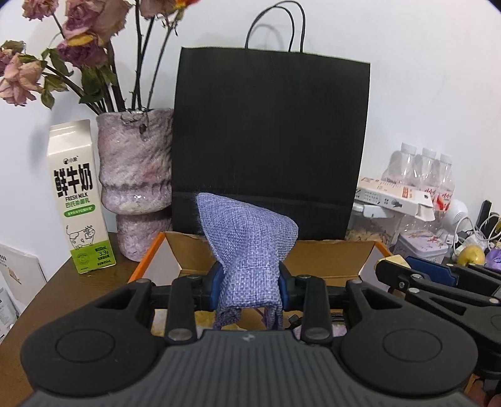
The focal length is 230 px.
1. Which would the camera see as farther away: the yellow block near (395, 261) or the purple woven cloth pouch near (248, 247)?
the yellow block
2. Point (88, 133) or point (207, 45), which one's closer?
point (88, 133)
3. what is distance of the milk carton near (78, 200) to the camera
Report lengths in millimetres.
272 mm
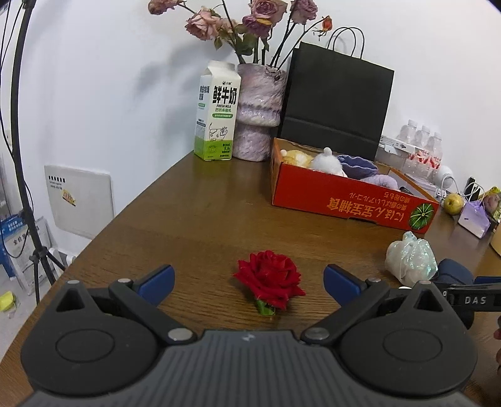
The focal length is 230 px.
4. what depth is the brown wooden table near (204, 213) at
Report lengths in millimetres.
319 mm
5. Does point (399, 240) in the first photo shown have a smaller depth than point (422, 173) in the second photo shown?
yes
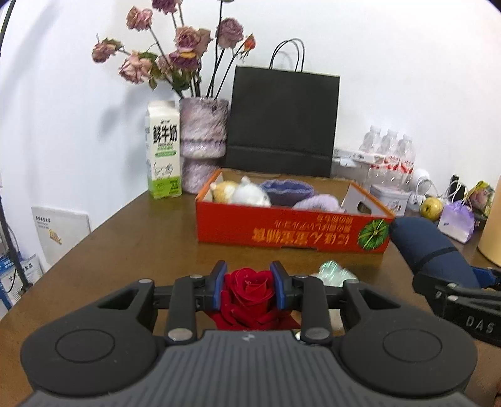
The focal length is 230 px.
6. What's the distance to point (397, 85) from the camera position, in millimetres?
547 mm
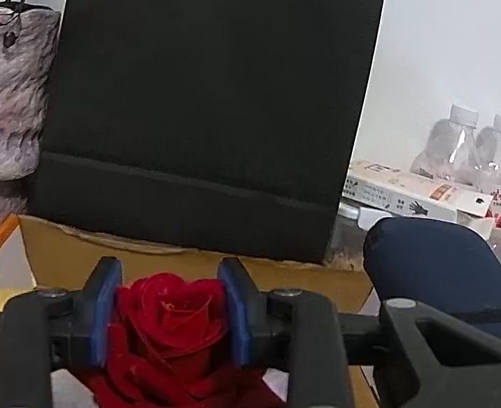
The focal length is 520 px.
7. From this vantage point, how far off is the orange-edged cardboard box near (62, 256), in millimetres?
424 mm
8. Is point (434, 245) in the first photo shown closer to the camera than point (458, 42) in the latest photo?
yes
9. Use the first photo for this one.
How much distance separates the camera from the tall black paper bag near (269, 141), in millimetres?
287 mm
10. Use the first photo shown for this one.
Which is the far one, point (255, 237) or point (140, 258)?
point (140, 258)
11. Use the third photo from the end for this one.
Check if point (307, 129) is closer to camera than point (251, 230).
no
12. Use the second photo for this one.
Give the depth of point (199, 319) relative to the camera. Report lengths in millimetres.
169 mm
